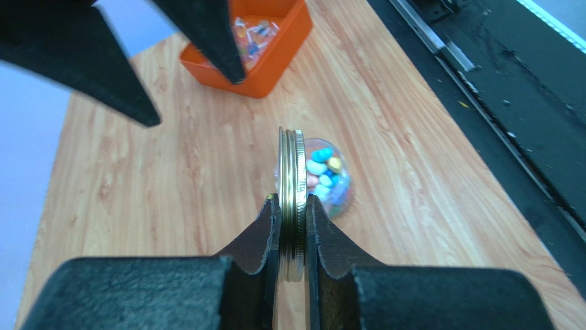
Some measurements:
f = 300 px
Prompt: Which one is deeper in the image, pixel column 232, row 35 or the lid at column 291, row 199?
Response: Pixel column 232, row 35 is more distant.

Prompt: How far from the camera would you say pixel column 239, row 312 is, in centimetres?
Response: It's 4.0 cm away.

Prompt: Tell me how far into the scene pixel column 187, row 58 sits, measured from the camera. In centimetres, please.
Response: It's 54.1 cm away.

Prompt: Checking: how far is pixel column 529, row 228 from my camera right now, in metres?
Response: Looks like 0.284 m.

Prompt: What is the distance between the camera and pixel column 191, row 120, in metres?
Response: About 0.530 m.

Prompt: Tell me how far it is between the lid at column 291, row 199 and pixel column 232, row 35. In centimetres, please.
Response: Looks like 9.3 cm.

